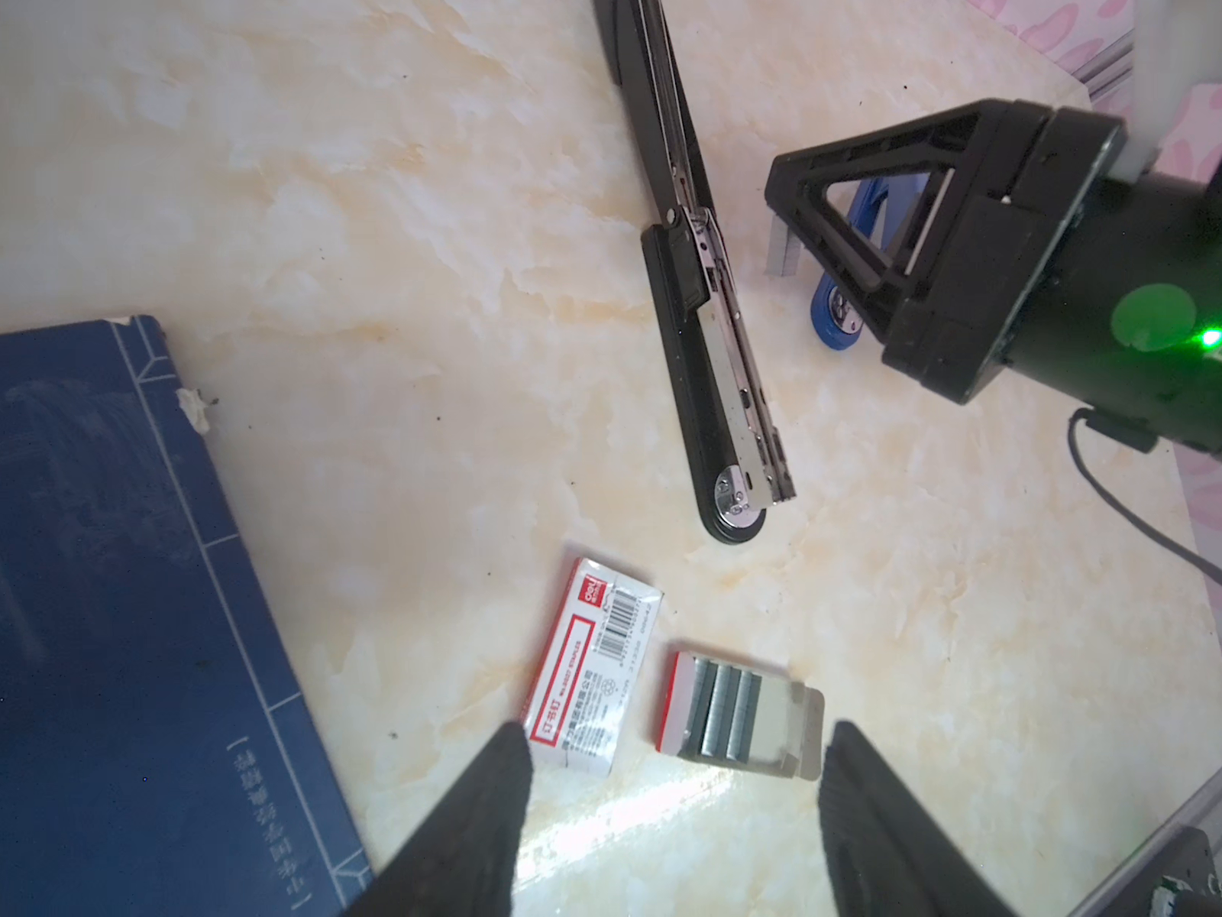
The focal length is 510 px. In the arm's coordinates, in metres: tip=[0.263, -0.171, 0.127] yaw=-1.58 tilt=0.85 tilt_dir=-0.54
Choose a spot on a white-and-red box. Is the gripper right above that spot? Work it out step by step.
White-and-red box: at (609, 606)
Spot straight below the gripper: (511, 670)
Gap right in the picture: about 0.035 m
Gap up in the picture: about 0.022 m
Picture right, in the arm's axes = (cos(yaw), sin(yaw)) = (cos(-1.58), sin(-1.58)) = (-0.009, -1.000)
Picture up, in the arm's axes = (-sin(yaw), cos(yaw)) = (1.000, -0.009)
Move = gap right * picture right + gap up * picture up = 0.035 * (-0.009, -1.000) + 0.022 * (1.000, -0.009) = (0.022, -0.035) m
Goal = tip + move = (0.263, -0.171) + (0.022, -0.035) = (0.285, -0.206) m
Length of the move = sqrt(0.022^2 + (-0.035)^2) = 0.041 m
Lined up (within 0.02 m)? 0.041 >= 0.02, so no
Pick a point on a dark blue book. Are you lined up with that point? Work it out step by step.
Dark blue book: at (151, 794)
Spot straight below the gripper: (511, 670)
Gap right in the picture: about -0.095 m
Gap up in the picture: about -0.021 m
Picture right, in the arm's axes = (cos(yaw), sin(yaw)) = (cos(-1.58), sin(-1.58)) = (-0.009, -1.000)
Picture up, in the arm's axes = (-sin(yaw), cos(yaw)) = (1.000, -0.009)
Move = gap right * picture right + gap up * picture up = -0.095 * (-0.009, -1.000) + (-0.021) * (1.000, -0.009) = (-0.020, 0.095) m
Goal = tip + move = (0.263, -0.171) + (-0.020, 0.095) = (0.243, -0.076) m
Length of the move = sqrt((-0.020)^2 + 0.095^2) = 0.097 m
Lined up (within 0.02 m)? 0.097 >= 0.02, so no
